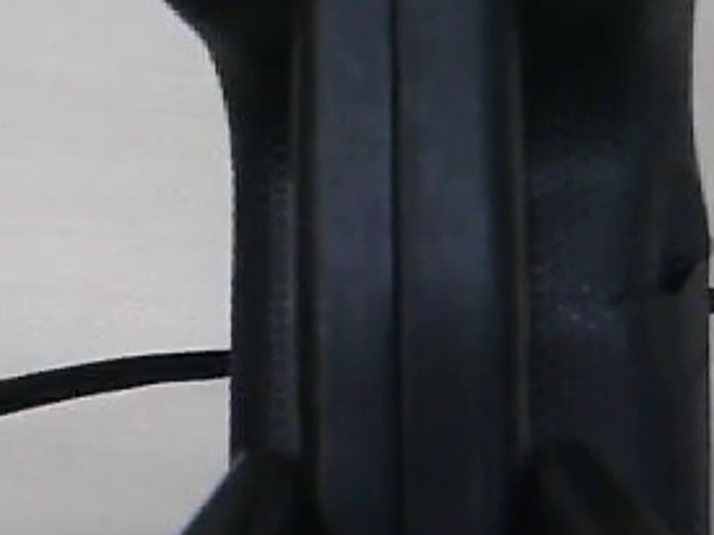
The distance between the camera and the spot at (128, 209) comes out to 36.4 centimetres.
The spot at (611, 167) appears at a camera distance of 14.0 centimetres.
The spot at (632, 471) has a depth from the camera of 14.0 centimetres.
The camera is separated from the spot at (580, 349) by 13.9 centimetres.
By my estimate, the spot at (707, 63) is 32.6 centimetres from the camera.
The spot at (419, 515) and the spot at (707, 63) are 24.5 centimetres apart.
